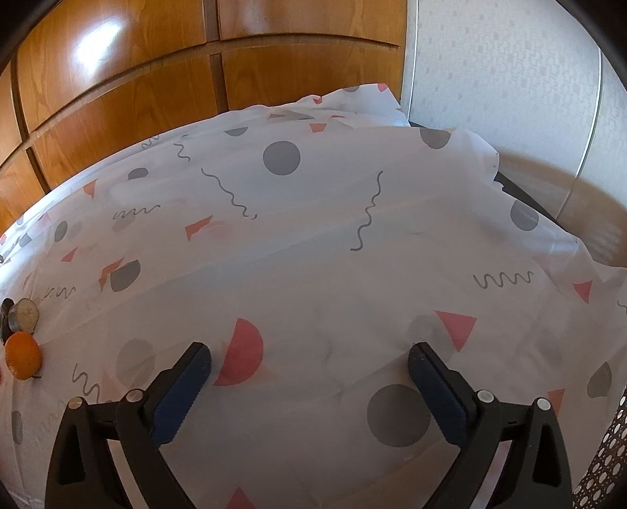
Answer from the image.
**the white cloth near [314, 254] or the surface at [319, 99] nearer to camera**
The white cloth near [314, 254].

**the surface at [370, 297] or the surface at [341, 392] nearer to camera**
The surface at [341, 392].

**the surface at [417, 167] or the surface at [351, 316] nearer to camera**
The surface at [351, 316].

